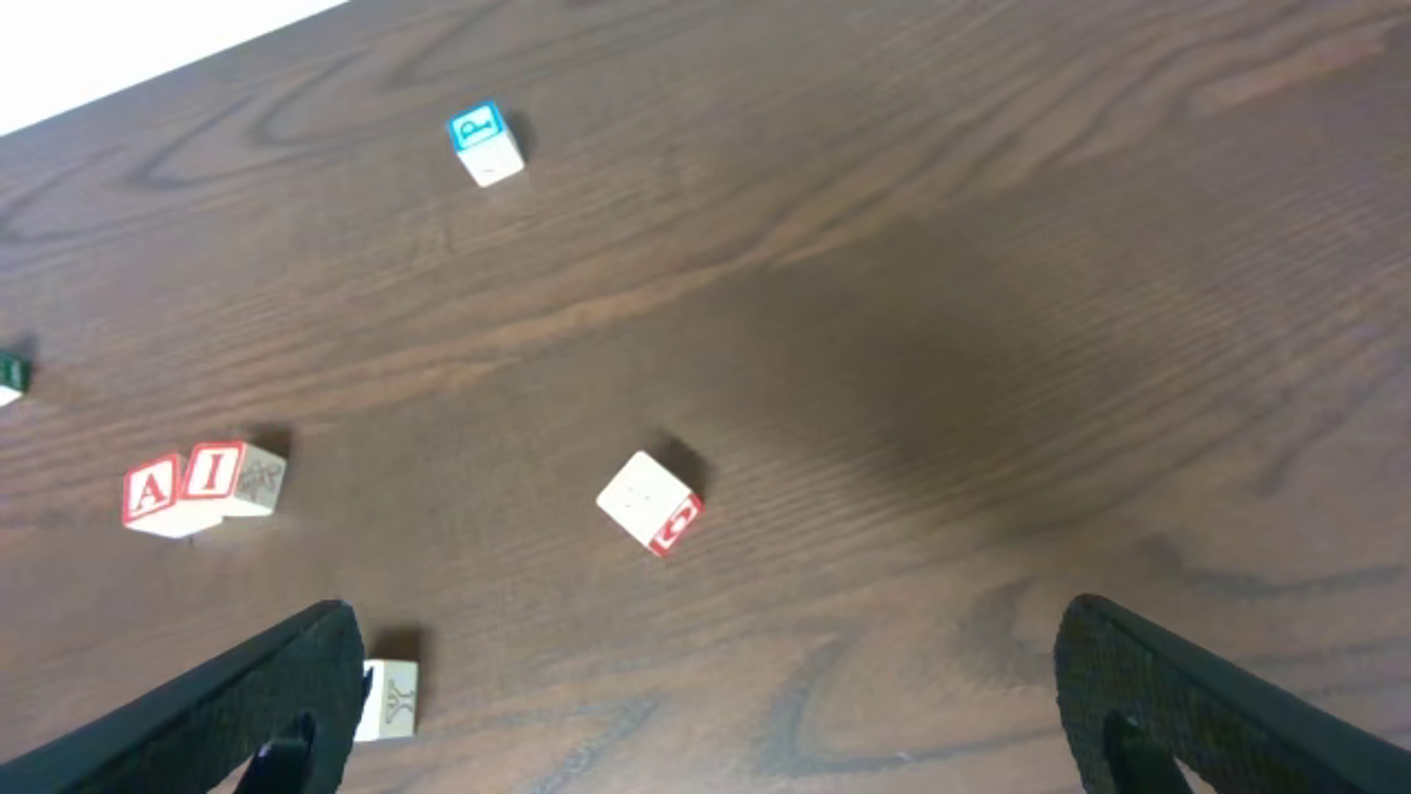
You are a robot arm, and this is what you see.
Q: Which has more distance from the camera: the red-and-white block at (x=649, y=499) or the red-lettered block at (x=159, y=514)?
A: The red-lettered block.
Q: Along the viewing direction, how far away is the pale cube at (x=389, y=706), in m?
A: 0.297 m.
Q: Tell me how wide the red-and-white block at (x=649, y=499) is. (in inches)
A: 1.5 in.
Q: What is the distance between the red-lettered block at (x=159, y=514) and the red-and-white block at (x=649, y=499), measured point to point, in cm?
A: 24.8 cm.
